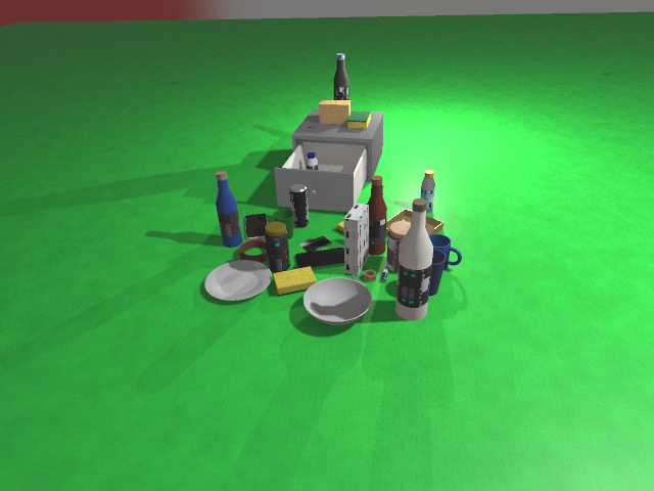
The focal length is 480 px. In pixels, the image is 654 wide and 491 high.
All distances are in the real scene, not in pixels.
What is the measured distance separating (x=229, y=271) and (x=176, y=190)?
1.986ft

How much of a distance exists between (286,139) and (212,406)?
1467mm

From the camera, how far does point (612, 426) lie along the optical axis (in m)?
0.888

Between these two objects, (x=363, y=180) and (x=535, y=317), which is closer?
(x=535, y=317)

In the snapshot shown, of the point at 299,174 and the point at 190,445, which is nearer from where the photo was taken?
the point at 190,445

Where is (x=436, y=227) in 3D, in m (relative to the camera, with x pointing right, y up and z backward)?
(0.333, 0.054, -1.449)

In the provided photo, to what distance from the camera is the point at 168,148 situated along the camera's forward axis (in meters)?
2.140

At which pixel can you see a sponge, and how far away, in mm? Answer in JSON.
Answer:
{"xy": [359, 120], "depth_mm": 1770}

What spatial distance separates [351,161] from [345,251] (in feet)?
2.054

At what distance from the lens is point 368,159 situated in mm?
1735

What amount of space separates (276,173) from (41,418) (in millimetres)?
928

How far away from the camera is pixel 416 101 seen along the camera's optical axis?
2.590m

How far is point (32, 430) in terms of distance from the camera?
36.46 inches

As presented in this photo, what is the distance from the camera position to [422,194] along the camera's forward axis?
155.1 centimetres

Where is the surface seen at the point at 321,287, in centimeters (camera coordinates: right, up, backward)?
(-1.4, -10.8, -121.7)

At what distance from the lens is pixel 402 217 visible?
1.552 meters

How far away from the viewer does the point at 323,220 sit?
1560 millimetres

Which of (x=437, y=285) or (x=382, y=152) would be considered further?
(x=382, y=152)

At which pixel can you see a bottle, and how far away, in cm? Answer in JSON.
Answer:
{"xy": [340, 80], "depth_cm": 183.1}

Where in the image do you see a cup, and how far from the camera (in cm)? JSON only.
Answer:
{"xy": [286, 219], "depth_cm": 141.8}
